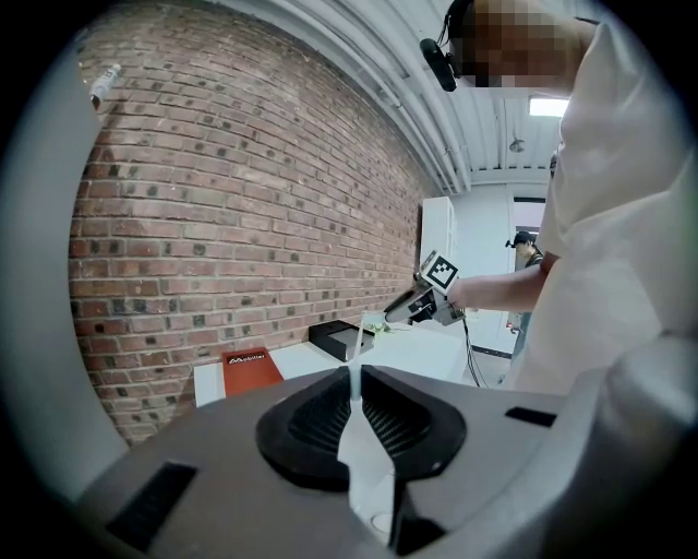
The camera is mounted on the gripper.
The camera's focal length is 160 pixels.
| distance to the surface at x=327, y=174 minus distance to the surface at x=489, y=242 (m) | -1.32 |
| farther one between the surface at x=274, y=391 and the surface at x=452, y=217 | surface at x=452, y=217 |
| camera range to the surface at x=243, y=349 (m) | 0.54 |
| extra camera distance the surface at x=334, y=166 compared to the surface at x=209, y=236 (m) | 0.33 |
